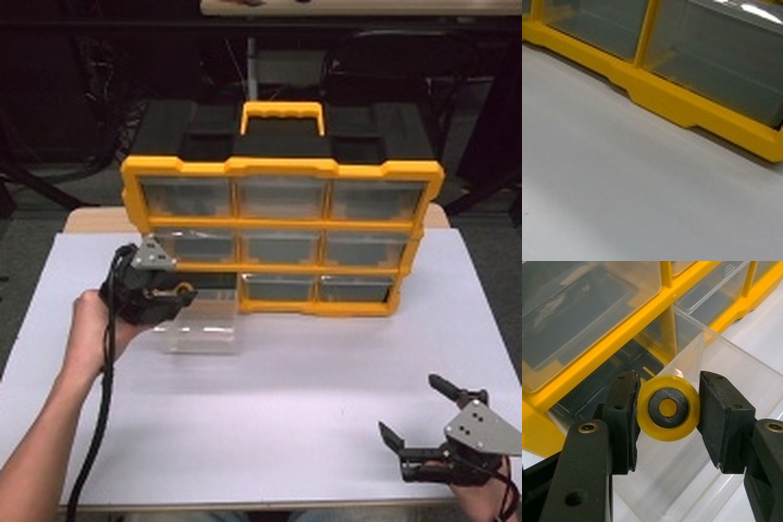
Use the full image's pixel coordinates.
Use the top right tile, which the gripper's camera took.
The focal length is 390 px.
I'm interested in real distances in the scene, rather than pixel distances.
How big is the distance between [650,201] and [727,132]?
0.303 feet

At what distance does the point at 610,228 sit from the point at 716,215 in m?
0.068

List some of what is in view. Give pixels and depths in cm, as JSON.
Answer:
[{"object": "organiser", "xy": [732, 107], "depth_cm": 30.2}]

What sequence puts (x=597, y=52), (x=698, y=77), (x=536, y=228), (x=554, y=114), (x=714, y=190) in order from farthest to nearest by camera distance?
(x=597, y=52) → (x=698, y=77) → (x=554, y=114) → (x=714, y=190) → (x=536, y=228)

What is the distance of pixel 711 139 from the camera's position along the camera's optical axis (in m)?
0.312

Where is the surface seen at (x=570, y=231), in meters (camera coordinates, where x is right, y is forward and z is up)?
(-0.043, 0.200, -0.054)

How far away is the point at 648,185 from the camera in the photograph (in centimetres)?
24.8

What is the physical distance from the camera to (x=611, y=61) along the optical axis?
330 millimetres

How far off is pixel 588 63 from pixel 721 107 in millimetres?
120

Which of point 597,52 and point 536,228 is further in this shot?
point 597,52

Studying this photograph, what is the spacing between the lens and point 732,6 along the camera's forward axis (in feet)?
0.879

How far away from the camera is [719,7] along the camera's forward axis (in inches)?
10.69

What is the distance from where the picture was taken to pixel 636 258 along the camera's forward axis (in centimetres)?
19.9

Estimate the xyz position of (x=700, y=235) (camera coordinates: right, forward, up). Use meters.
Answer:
(0.026, 0.225, -0.058)

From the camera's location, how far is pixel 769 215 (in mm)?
254

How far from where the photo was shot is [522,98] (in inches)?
11.56

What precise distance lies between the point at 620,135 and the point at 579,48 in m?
0.102

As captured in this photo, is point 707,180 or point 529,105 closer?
point 707,180
